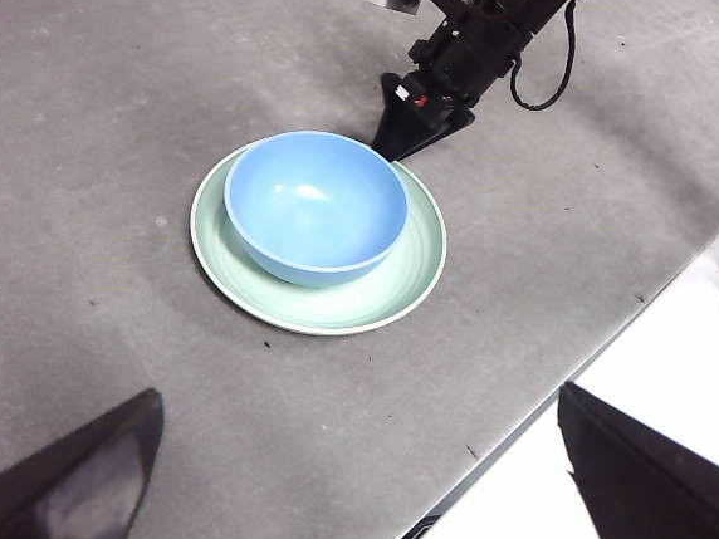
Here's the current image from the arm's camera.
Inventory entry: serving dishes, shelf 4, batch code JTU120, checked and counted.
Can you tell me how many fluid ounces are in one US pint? 16 US fluid ounces
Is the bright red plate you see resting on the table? The plate is pale green, not red.
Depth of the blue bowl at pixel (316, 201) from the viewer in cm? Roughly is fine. ~48 centimetres
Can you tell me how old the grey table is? I can't tell the table's age from what I see.
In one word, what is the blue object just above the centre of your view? Bowl
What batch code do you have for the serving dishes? JTU120
